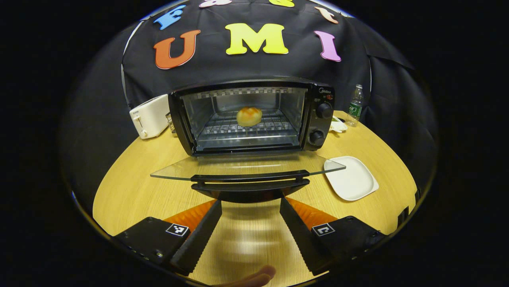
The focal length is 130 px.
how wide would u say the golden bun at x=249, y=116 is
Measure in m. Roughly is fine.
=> Roughly 0.06 meters
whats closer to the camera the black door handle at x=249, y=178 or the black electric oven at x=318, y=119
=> The black door handle
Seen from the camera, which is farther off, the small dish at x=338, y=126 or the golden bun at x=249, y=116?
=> The small dish
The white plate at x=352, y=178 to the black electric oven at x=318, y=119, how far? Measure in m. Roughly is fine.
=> Roughly 0.16 meters
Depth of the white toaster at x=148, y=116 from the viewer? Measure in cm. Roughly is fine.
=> Roughly 34 centimeters
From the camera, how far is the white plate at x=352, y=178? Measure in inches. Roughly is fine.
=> Roughly 8 inches
